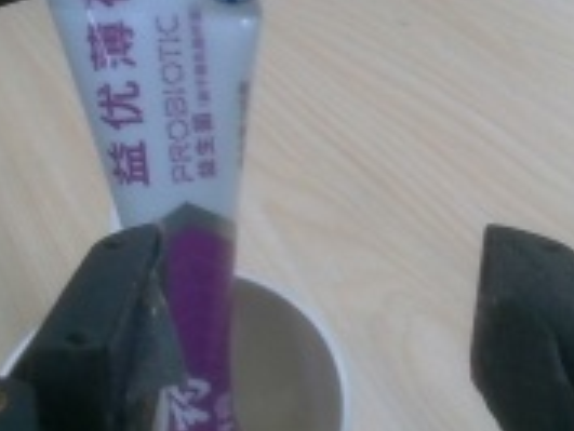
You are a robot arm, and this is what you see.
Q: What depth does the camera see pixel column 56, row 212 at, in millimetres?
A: Roughly 329 millimetres.
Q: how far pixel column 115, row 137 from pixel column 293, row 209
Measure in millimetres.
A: approx 211 millimetres
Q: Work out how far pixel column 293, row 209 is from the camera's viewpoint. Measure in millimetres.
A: It's roughly 323 millimetres from the lens.
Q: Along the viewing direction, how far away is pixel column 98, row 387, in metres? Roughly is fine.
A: I'd estimate 0.07 metres.
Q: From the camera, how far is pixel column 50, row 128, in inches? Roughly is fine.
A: Depth: 15 inches.
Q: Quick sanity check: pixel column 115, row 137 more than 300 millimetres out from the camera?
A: no
